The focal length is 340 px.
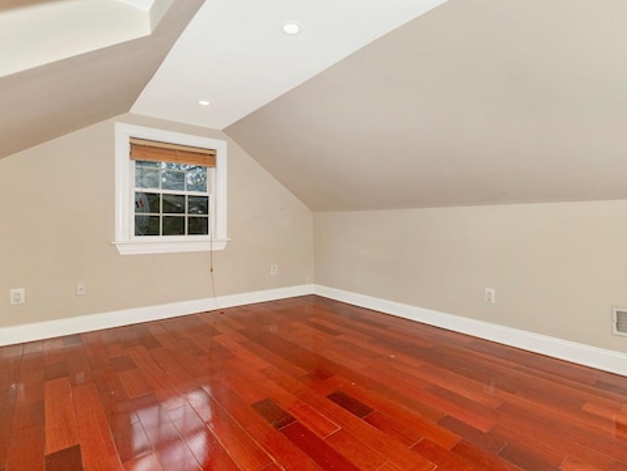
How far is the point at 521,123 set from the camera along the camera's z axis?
1903 mm

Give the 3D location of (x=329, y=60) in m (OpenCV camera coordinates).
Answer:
(0.12, -1.14, 2.14)

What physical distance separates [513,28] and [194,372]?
108 inches

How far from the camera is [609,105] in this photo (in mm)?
1536

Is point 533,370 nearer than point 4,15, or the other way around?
point 4,15

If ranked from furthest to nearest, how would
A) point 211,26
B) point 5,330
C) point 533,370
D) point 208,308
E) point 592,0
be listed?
point 208,308 > point 5,330 > point 533,370 > point 211,26 > point 592,0

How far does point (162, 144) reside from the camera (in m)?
3.68

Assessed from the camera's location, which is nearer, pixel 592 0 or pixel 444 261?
pixel 592 0

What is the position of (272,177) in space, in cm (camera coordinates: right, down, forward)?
(-50, -78, 444)

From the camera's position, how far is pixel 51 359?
9.04 ft

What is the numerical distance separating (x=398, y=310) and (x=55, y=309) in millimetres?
3233

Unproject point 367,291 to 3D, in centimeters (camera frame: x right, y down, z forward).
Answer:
(68, 66, 404)

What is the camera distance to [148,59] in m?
2.17

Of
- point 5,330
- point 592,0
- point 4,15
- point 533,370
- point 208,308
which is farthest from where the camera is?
point 208,308

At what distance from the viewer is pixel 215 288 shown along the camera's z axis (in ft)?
13.4

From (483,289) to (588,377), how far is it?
957 millimetres

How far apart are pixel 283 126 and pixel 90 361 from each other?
2.46m

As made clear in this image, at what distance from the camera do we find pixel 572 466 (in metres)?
1.37

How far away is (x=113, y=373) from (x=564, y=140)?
328 centimetres

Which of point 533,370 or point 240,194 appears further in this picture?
point 240,194

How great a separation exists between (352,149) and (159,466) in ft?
8.33

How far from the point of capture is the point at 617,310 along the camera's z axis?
2.12 m

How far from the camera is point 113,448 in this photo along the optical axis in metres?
1.67
